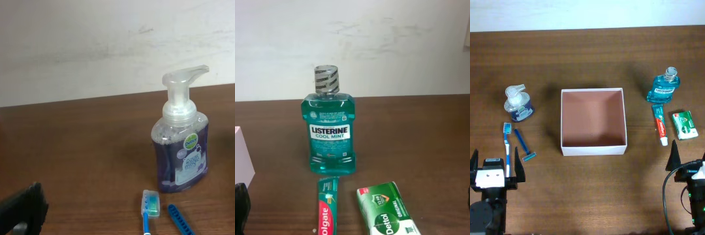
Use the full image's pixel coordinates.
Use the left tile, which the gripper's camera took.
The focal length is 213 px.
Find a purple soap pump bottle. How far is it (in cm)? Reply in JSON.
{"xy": [180, 145], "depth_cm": 25.9}
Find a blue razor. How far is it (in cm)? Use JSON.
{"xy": [180, 219], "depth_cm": 25.6}
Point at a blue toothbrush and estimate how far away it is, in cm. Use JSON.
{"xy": [149, 209], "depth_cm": 27.1}
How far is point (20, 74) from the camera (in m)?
0.624
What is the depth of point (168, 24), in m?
0.539
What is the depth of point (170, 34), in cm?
55.1
